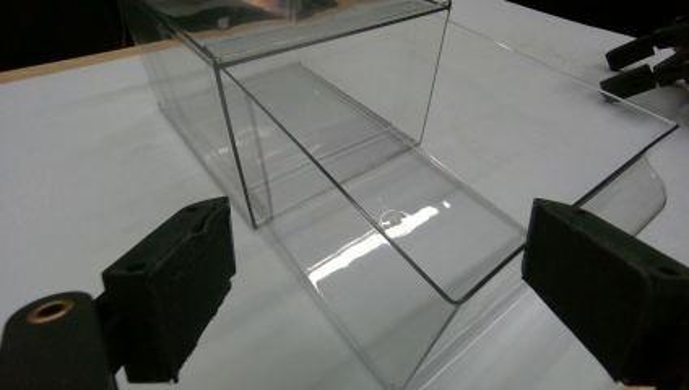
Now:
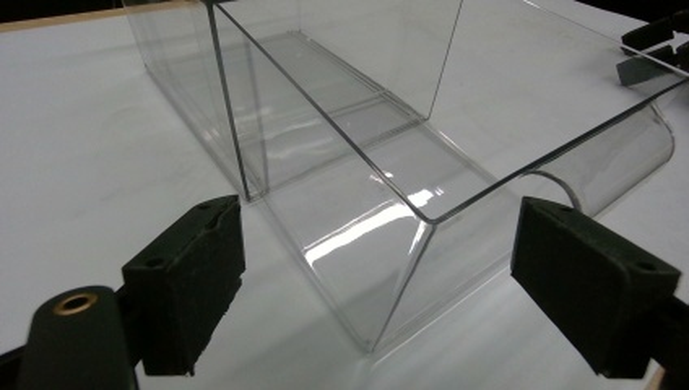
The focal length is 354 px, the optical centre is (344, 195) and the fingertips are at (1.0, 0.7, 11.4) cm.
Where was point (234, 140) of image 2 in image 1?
[239, 169]
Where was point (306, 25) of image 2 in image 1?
[304, 58]
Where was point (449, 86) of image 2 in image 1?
[438, 109]
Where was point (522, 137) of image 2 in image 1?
[509, 158]
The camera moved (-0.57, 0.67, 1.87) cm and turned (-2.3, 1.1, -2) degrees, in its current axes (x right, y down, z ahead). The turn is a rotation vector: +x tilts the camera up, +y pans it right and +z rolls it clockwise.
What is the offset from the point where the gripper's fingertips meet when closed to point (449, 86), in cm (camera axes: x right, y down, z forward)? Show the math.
In image 1: (438, 109)
Lens distortion: small
Without the rotation = (438, 109) rotated by (2.3, -1.1, 2) degrees = (435, 98)
Disparity in x = 435 - 449 = -14 px
Pixels from centre = 435 - 344 = 91 px
Depth = (focal length * move right - pixels from centre * move ahead) / disparity = (354 * (-0.57) - 91 * 1.87) / (-14) = (-201.78 - 170.17) / (-14) = -371.95 / (-14) = 26.6 cm
Right of the camera = (x - centre x) * depth / focal length = (449 - 344) * 26.6 / 354 = 7.9 cm
Down from the camera = (y - centre y) * depth / focal length = (86 - 195) * 26.6 / 354 = -8.2 cm
Offset = (right, down, depth) - fingertips = (7.9, -8.2, 26.6) - (1.0, 0.7, 11.4) = (6.9, -8.9, 15.2) cm
Between the fingers? no
